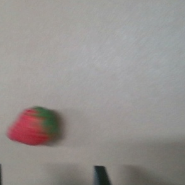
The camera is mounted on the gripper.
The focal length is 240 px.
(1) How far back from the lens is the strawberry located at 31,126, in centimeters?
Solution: 19.5 cm
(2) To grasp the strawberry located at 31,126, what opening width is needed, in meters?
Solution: 0.032 m
